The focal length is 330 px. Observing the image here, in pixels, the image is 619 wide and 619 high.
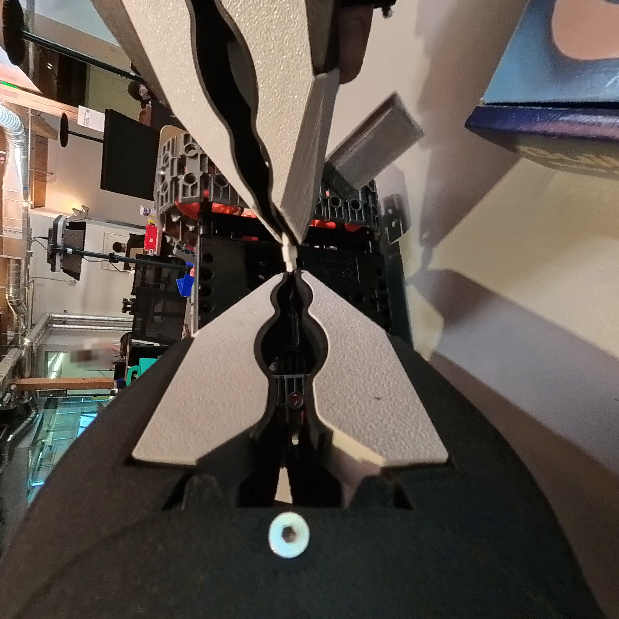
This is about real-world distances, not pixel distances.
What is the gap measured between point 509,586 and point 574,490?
10.5 centimetres

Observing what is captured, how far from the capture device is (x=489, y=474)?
0.207ft

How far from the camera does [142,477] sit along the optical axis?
5.9 centimetres

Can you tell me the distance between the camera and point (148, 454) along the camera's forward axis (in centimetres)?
6.3

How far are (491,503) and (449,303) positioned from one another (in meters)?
0.124

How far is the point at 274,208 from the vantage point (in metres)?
0.124

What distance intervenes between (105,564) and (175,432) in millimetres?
25

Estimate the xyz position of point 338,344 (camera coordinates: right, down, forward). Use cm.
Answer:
(0.8, 1.0, 9.2)

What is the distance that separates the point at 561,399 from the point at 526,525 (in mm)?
92

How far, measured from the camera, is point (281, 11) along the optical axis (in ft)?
0.276

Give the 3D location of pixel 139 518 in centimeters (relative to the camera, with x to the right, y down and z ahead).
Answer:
(-2.8, 3.5, 5.3)

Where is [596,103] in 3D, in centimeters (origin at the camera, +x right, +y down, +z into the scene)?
(6.6, -4.8, 7.9)

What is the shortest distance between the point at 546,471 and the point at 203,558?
0.449 feet

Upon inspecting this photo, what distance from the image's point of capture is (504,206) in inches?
5.93

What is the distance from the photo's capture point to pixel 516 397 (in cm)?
14.1

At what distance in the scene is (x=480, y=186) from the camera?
6.33 inches

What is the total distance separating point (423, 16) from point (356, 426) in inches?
9.59

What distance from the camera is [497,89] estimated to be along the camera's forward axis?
3.90 inches
